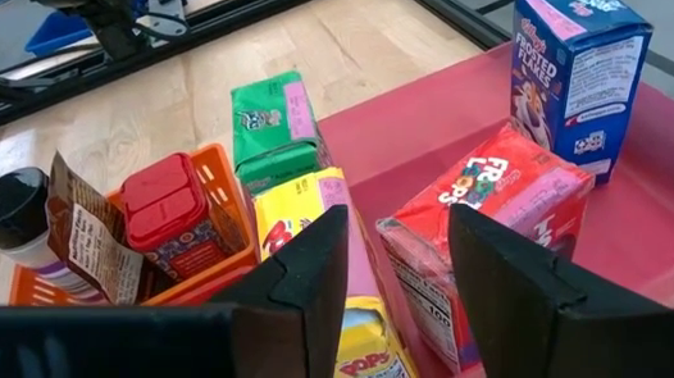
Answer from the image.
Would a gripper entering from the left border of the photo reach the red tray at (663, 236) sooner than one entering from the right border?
no
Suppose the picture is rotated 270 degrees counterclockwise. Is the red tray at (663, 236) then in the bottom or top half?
bottom
